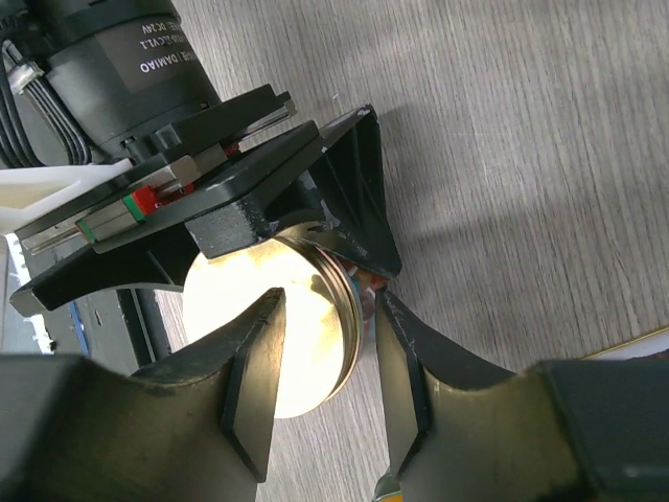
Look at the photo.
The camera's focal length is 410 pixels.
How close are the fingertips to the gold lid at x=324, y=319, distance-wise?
10 mm
